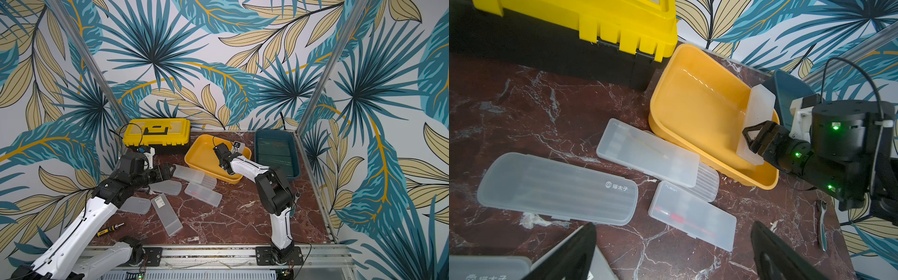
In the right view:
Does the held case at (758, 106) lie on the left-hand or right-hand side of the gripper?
right
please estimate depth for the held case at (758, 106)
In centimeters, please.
41.0cm
